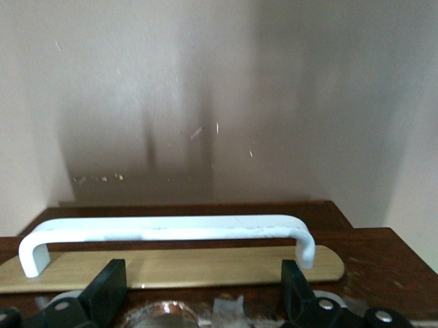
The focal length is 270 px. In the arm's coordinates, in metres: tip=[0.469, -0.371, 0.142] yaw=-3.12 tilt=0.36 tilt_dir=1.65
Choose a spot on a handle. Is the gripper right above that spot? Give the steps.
Handle: at (164, 227)
Where the gripper would land: (208, 165)
Offset right in the picture ≈ -0.020 m
Offset up in the picture ≈ 0.031 m (measured in the arm's xy plane; from this camera angle, the point appears below the landing spot)
Picture right, in the arm's axes = (cos(yaw), sin(yaw)) = (cos(-3.12), sin(-3.12)) = (-1.000, -0.022)
Picture up, in the arm's axes = (-sin(yaw), cos(yaw)) = (0.022, -1.000)
Move = offset right × picture right + offset up × picture up = -0.020 × (-1.000, -0.022) + 0.031 × (0.022, -1.000) = (0.021, -0.031) m
Goal = tip + move = (0.469, -0.371) + (0.021, -0.031) = (0.490, -0.402) m
Length of the move = √(0.021² + (-0.031)²) = 0.037 m
Lined up (within 0.02 m)? 0.037 ≥ 0.02, so no
